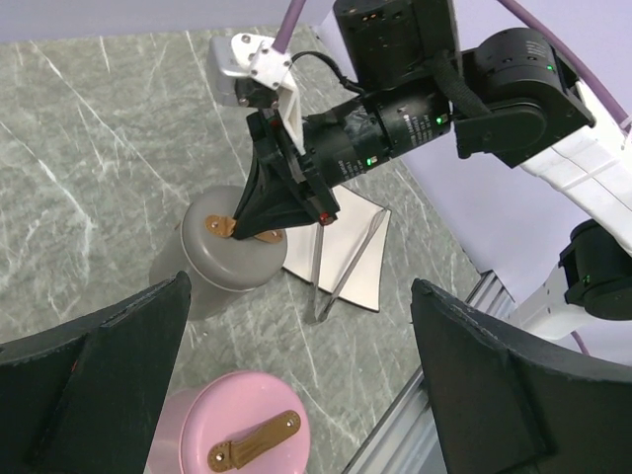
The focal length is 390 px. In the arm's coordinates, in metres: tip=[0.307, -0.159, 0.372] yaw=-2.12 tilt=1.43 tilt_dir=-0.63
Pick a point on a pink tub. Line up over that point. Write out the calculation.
Pink tub: pixel (241, 432)
Going straight down, the gripper lands at: (134, 394)
Offset right in the image ≈ 0.062 m
Offset up in the image ≈ -0.040 m
Image right, in the arm's axes = (cos(yaw), sin(yaw)) = (cos(-2.12), sin(-2.12)) = (-0.522, -0.853)
Image up, in the arm's axes = (-sin(yaw), cos(yaw)) = (0.853, -0.522)
Move = offset right × image right + offset up × image up = 0.062 × (-0.522, -0.853) + (-0.040) × (0.853, -0.522) = (-0.066, -0.032) m
New position = tip + move = (0.307, -0.159) + (-0.066, -0.032) = (0.241, -0.191) m
Length of the move = √((-0.066)² + (-0.032)²) = 0.073 m
Lined up to begin with (within 0.02 m)? 0.073 ≥ 0.02, so no
